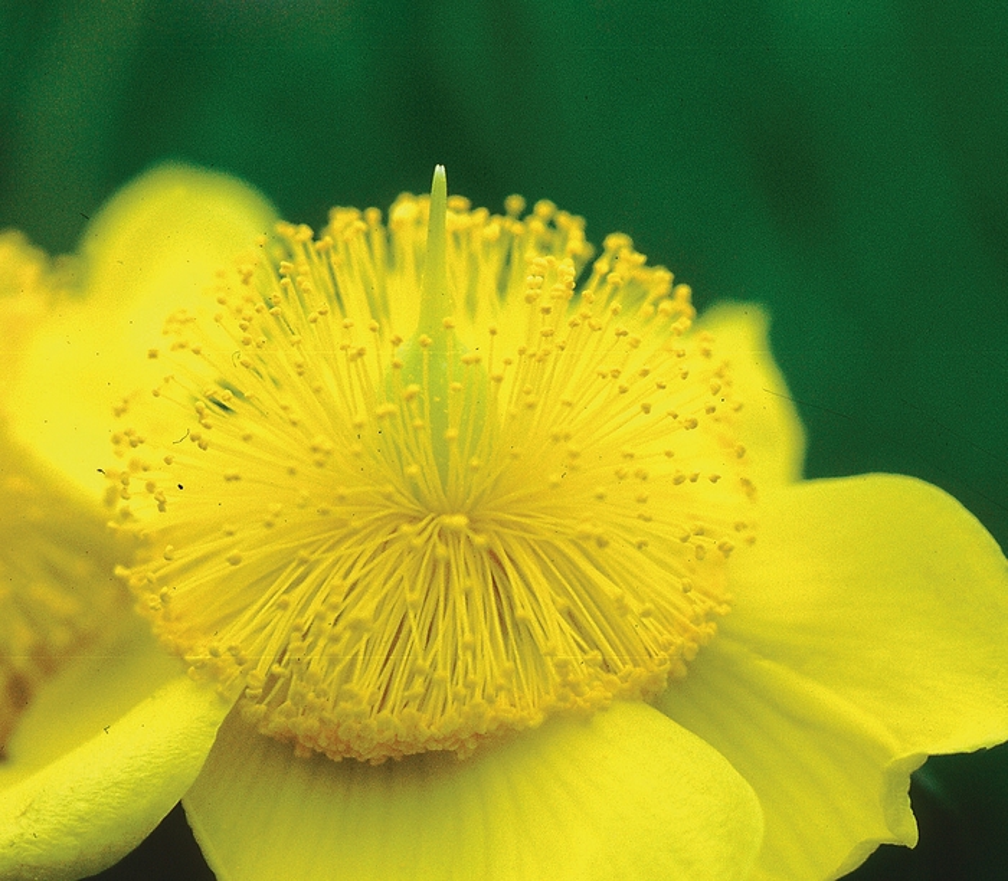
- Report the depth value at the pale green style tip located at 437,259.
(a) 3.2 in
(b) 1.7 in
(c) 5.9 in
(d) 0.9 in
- (a) 3.2 in
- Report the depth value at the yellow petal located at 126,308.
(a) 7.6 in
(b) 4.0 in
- (b) 4.0 in
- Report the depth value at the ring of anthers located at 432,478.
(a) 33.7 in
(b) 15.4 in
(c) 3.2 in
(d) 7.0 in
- (c) 3.2 in
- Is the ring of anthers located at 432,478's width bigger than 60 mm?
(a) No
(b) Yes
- (a) No
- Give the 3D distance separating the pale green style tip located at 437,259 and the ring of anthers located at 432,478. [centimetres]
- 1.0 cm
